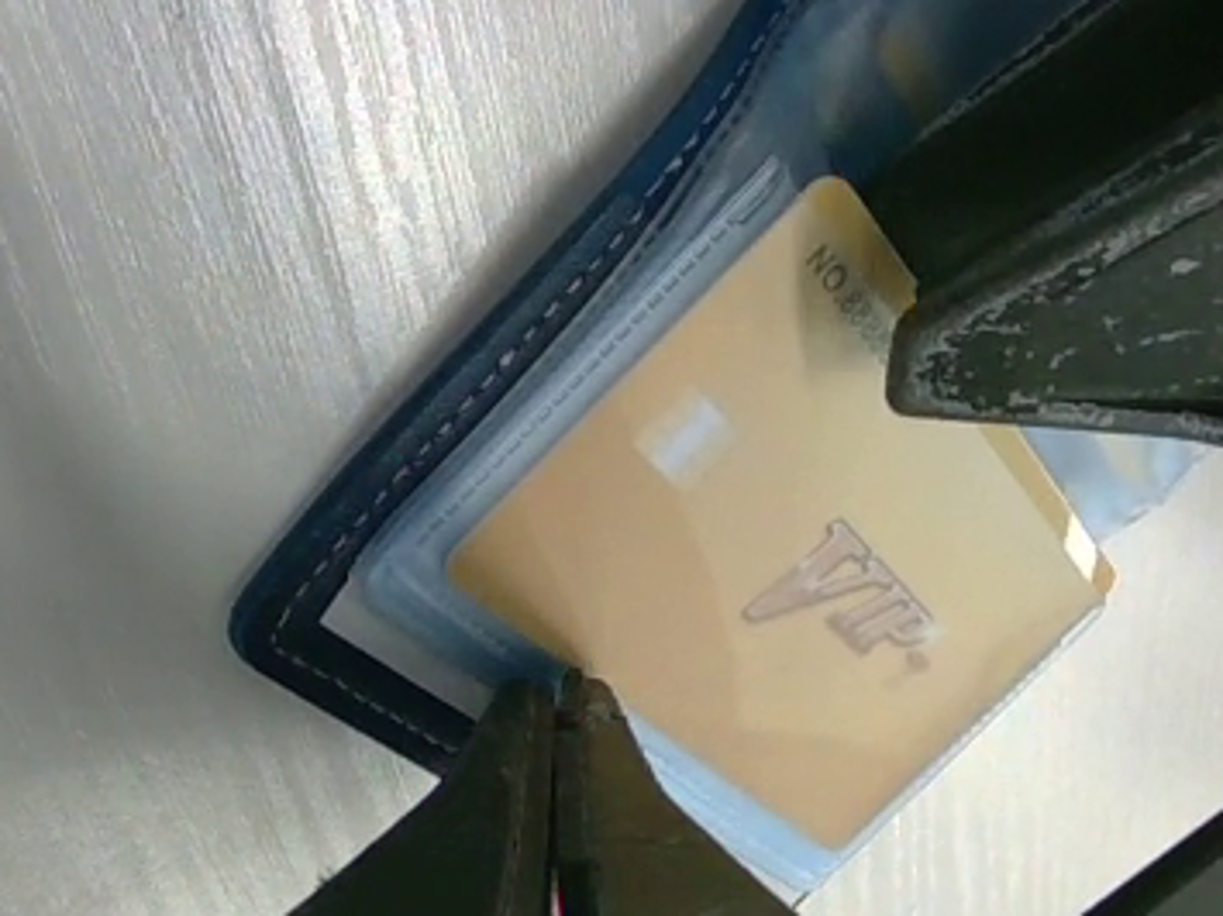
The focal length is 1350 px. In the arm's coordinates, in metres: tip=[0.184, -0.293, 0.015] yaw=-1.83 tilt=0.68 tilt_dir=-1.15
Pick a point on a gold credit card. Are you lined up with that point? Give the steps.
Gold credit card: at (811, 573)
Going straight down, the gripper lands at: (531, 689)
Offset right in the image ~ 0.031 m
Offset up in the image ~ 0.010 m
Image right, in the arm's axes = (cos(yaw), sin(yaw)) = (cos(-1.83), sin(-1.83)) = (-0.256, -0.967)
Image up, in the arm's axes = (-sin(yaw), cos(yaw)) = (0.967, -0.256)
Move = offset right * image right + offset up * image up = 0.031 * (-0.256, -0.967) + 0.010 * (0.967, -0.256) = (0.002, -0.033) m
Target = tip + move = (0.184, -0.293) + (0.002, -0.033) = (0.186, -0.326) m
Distance to move = sqrt(0.002**2 + (-0.033)**2) = 0.033 m
Lined up (within 0.02 m)? 0.033 >= 0.02, so no
